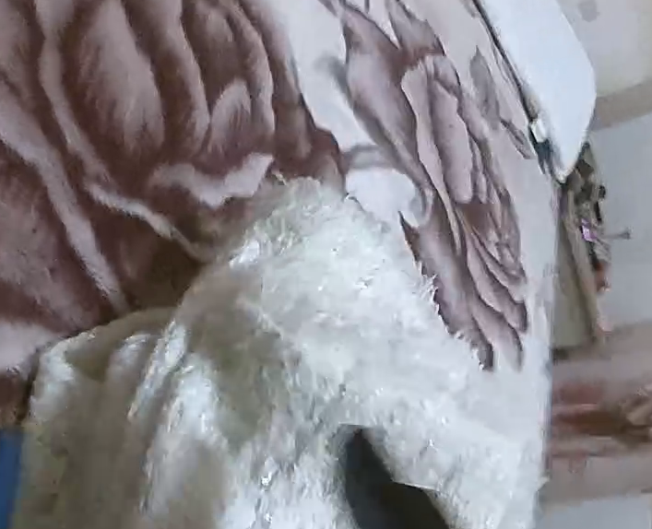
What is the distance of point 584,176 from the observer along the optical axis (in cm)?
142.5

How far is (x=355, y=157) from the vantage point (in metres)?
0.433

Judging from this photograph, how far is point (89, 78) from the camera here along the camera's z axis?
0.221 m

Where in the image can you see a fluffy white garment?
(262, 442)

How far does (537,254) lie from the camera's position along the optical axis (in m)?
0.936

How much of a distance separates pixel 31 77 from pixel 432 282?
1.282 ft

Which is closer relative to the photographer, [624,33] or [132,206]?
[132,206]

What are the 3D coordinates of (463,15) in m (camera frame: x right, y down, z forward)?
(0.255, -0.415, 0.881)

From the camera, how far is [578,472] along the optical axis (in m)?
1.378

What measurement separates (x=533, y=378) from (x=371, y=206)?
1.589ft

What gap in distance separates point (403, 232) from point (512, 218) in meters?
0.409

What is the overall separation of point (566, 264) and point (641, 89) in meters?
0.540

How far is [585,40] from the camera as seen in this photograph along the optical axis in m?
1.301

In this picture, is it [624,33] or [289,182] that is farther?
[624,33]

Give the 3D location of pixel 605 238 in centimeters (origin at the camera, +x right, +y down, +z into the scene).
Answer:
(93.6, -9.0, 170.3)

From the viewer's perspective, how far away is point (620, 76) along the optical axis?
4.399ft

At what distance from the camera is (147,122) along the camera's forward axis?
247 millimetres

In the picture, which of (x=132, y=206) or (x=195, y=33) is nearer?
(x=132, y=206)
